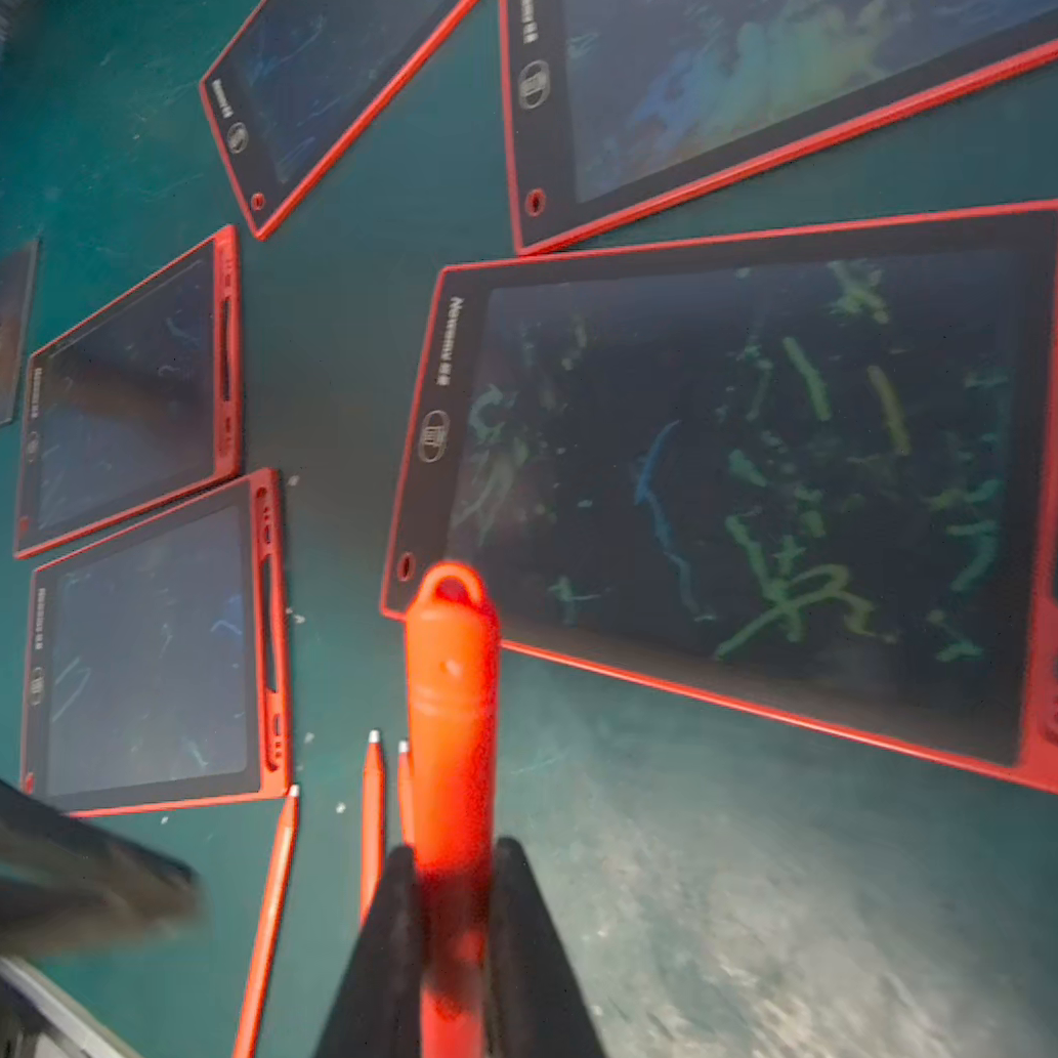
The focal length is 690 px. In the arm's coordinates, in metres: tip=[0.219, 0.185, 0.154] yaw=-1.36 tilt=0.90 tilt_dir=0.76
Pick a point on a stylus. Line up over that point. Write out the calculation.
Stylus: pixel (450, 690)
Going straight down, the gripper lands at: (443, 893)
Error right in the image ≈ 0.012 m
Error up in the image ≈ 0.025 m
Image right, in the arm's axes = (cos(yaw), sin(yaw)) = (cos(-1.36), sin(-1.36)) = (0.209, -0.978)
Image up, in the arm's axes = (-sin(yaw), cos(yaw)) = (0.978, 0.209)
Move = error right · image right + error up · image up = 0.012 · (0.209, -0.978) + 0.025 · (0.978, 0.209) = (0.027, -0.007) m
Target = tip + move = (0.219, 0.185) + (0.027, -0.007) = (0.246, 0.178) m
Length of the move = √(0.027² + (-0.007)²) = 0.028 m
Lined up to begin with (within 0.02 m)? 0.028 ≥ 0.02, so no
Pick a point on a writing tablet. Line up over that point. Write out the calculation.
Writing tablet: pixel (765, 489)
Going straight down, the gripper lands at: (443, 893)
Error right in the image ≈ 0.027 m
Error up in the image ≈ 0.085 m
Image right, in the arm's axes = (cos(yaw), sin(yaw)) = (cos(-1.36), sin(-1.36)) = (0.209, -0.978)
Image up, in the arm's axes = (-sin(yaw), cos(yaw)) = (0.978, 0.209)
Move = error right · image right + error up · image up = 0.027 · (0.209, -0.978) + 0.085 · (0.978, 0.209) = (0.089, -0.009) m
Target = tip + move = (0.219, 0.185) + (0.089, -0.009) = (0.308, 0.176) m
Length of the move = √(0.089² + (-0.009)²) = 0.089 m
Lined up to begin with (within 0.02 m)? 0.089 ≥ 0.02, so no
